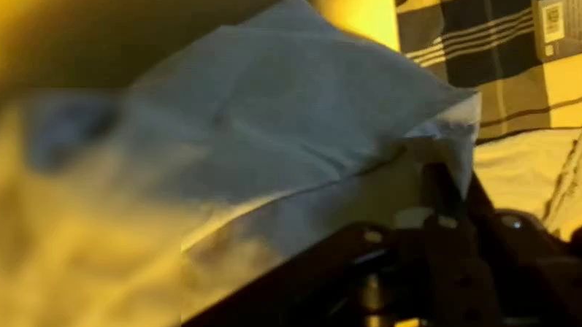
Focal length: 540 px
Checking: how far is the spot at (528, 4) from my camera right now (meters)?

0.736

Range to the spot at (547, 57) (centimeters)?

77.8

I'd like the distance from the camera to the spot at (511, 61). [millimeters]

787

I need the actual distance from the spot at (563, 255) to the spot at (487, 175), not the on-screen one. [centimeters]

85.3

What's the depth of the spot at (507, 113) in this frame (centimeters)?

83.9

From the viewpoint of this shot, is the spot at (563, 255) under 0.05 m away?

no

